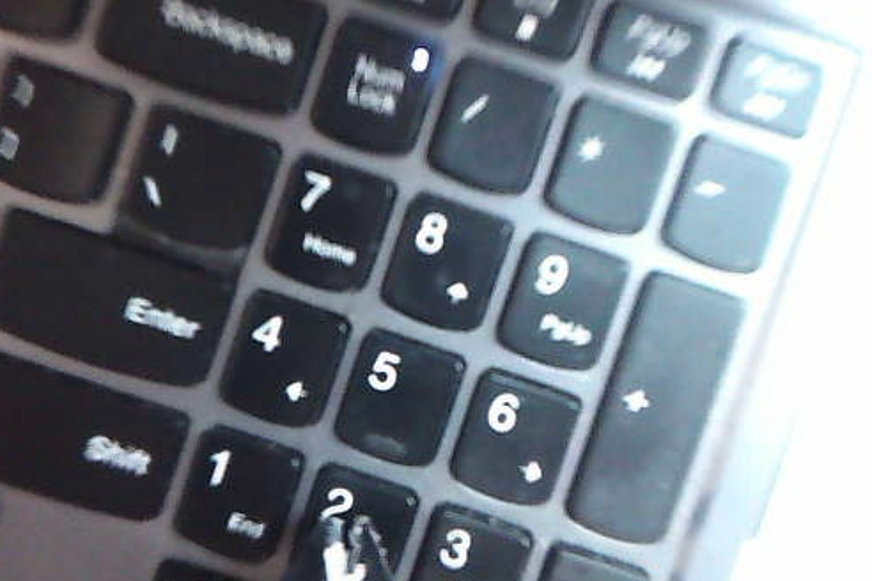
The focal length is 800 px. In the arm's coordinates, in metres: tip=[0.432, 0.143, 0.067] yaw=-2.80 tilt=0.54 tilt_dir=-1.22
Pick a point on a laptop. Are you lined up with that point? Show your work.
Laptop: pixel (339, 149)
Spot straight below the gripper: (345, 499)
Gap right in the picture ≈ -0.001 m
Gap up in the picture ≈ 0.044 m
Picture right, in the arm's axes = (cos(yaw), sin(yaw)) = (cos(-2.80), sin(-2.80)) = (-0.942, -0.335)
Picture up, in the arm's axes = (-sin(yaw), cos(yaw)) = (0.335, -0.942)
Move = gap right × picture right + gap up × picture up = -0.001 × (-0.942, -0.335) + 0.044 × (0.335, -0.942) = (0.016, -0.041) m
New position = tip + move = (0.432, 0.143) + (0.016, -0.041) = (0.448, 0.102) m
Distance to move = √(0.016² + (-0.041)²) = 0.044 m
Lined up (within 0.02 m)? 0.044 ≥ 0.02, so no
